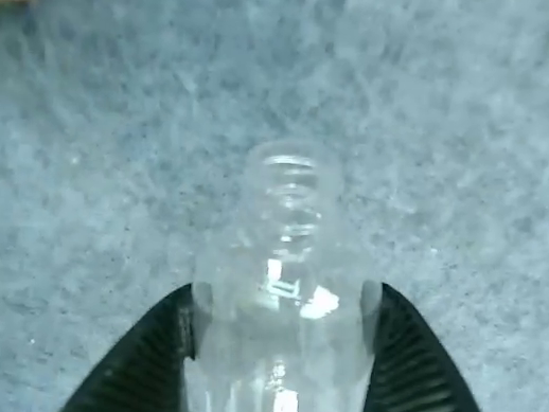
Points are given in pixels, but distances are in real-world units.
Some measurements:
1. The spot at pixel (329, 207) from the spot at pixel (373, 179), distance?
I'd say 0.016 metres.
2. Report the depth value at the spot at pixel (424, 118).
About 0.125 metres from the camera.
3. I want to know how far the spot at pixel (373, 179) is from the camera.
That's 0.133 metres.
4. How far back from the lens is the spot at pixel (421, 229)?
That's 0.138 metres.
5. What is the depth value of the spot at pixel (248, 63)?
Close to 0.122 metres.
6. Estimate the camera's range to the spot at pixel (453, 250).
Roughly 0.141 metres.
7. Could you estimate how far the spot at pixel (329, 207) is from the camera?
The depth is 0.129 metres.
